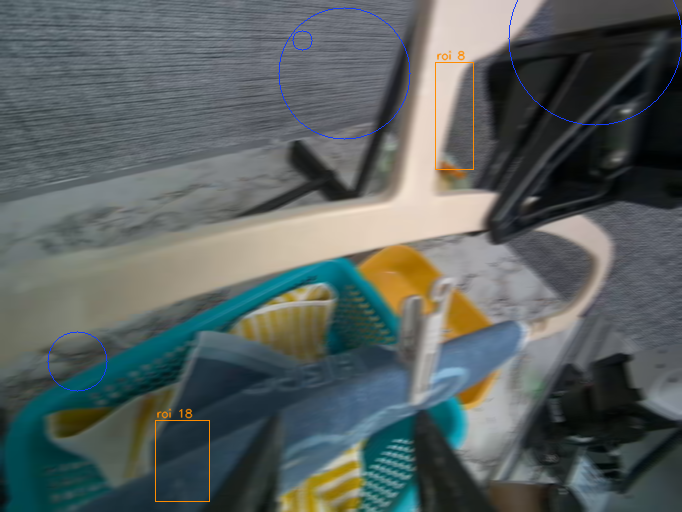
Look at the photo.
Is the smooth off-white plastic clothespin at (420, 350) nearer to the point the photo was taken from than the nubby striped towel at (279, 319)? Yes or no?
yes

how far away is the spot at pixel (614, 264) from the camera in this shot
593 millimetres

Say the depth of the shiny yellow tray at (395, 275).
524 millimetres

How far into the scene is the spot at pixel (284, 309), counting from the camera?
334 millimetres

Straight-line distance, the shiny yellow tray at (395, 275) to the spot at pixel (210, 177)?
386 millimetres

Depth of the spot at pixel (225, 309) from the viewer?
305 millimetres

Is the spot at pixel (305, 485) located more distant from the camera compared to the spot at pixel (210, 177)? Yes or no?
no

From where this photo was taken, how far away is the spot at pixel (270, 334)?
330 millimetres

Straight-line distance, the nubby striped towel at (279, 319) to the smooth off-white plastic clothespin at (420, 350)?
230 millimetres

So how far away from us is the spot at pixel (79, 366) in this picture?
329 millimetres

